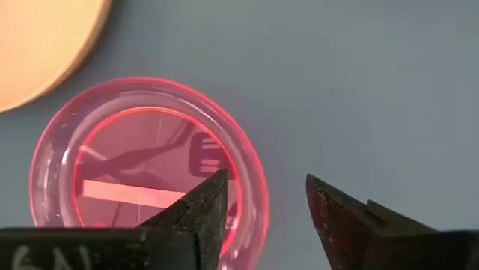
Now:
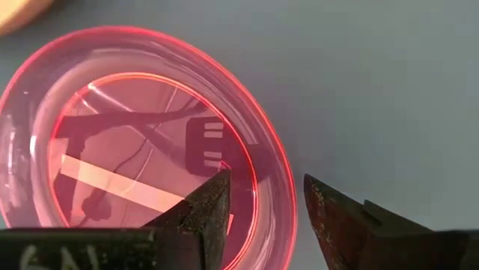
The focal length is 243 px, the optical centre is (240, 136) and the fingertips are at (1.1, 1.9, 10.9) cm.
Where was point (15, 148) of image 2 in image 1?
[50, 171]
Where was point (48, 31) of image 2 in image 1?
[74, 87]
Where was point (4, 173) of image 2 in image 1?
[41, 193]
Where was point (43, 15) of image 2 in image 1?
[69, 77]
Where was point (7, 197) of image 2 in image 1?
[42, 214]
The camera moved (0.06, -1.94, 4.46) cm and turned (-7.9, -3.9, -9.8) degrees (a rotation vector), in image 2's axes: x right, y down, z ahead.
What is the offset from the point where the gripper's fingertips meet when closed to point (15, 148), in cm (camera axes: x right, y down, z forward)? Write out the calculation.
Match in image 1: (50, 171)
Lens distortion: small
Corrected for the turn = (50, 171) rotated by (7.9, 3.9, 9.8) degrees = (75, 107)
Shift in x = 75 − 15 = 60 px
Pixels from centre = 75 − 240 = -165 px
Depth = (focal length × move right − pixels from centre × move ahead) ÷ shift = (243 × 0.06 − (-165) × 4.46) ÷ 60 = (14.58 − (-735.9)) ÷ 60 = 750.48 ÷ 60 = 12.5 cm
Right of the camera = (x − centre x) × depth ÷ focal length = (15 − 240) × 12.5 ÷ 243 = -11.6 cm
Down from the camera = (y − centre y) × depth ÷ focal length = (148 − 136) × 12.5 ÷ 243 = 0.6 cm
Offset = (right, down, depth) − fingertips = (-11.6, 0.6, 12.5) − (1.1, 1.9, 10.9) = (-12.7, -1.3, 1.6) cm
If I closed now, would that point be between the fingertips? no
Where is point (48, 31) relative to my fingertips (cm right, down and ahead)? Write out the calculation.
Match in image 1: (74, 87)
Lens distortion: small
Corrected for the turn = (74, 87) rotated by (7.9, 3.9, 9.8) degrees = (104, 27)
Shift in x = 104 − 48 = 56 px
Pixels from centre = 104 − 240 = -136 px
Depth = (focal length × move right − pixels from centre × move ahead) ÷ shift = (243 × 0.06 − (-136) × 4.46) ÷ 56 = (14.58 − (-606.56)) ÷ 56 = 621.14 ÷ 56 = 11.1 cm
Right of the camera ≈ -8.9 cm
Down from the camera ≈ -4.9 cm
Offset = (right, down, depth) − fingertips = (-8.9, -4.9, 11.1) − (1.1, 1.9, 10.9) = (-10.0, -6.8, 0.2) cm
If I closed now, would that point be between the fingertips? no
